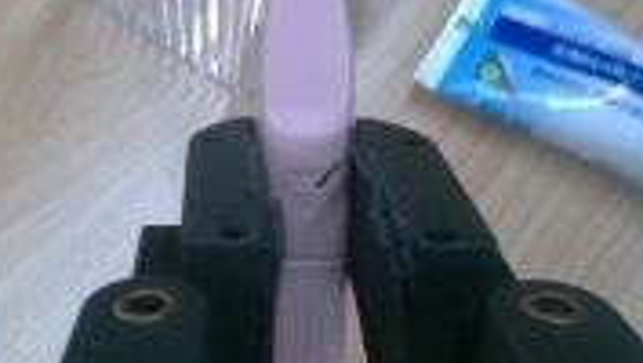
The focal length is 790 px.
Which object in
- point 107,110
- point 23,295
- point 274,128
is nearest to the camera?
point 274,128

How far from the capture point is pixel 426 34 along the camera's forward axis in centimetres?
28.1

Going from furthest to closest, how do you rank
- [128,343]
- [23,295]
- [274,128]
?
[23,295] → [274,128] → [128,343]

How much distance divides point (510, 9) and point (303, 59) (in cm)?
19.3

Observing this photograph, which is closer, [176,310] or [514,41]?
[176,310]

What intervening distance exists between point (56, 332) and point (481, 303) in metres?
0.18

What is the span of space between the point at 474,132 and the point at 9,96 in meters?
0.15

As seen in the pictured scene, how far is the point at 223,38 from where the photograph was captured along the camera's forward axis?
23.1 cm

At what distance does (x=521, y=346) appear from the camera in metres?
0.07

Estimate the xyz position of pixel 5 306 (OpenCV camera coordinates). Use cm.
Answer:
(-9.6, 3.8, 23.2)

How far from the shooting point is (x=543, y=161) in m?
0.27

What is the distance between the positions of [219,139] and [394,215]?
0.03 metres

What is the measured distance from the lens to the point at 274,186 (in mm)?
99

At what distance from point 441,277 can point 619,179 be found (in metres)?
0.21

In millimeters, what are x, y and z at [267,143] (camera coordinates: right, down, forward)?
(-7, -5, 97)

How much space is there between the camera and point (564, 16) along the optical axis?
0.27m

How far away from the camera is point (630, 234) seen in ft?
0.89

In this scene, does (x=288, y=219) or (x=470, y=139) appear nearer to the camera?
(x=288, y=219)

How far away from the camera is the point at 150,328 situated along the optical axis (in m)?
0.07

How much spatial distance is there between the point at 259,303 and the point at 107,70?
19.7 cm

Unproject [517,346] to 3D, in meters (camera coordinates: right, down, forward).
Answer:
(0.017, 0.015, 0.072)

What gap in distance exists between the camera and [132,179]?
25.0 centimetres

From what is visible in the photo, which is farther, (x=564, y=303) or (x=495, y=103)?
(x=495, y=103)
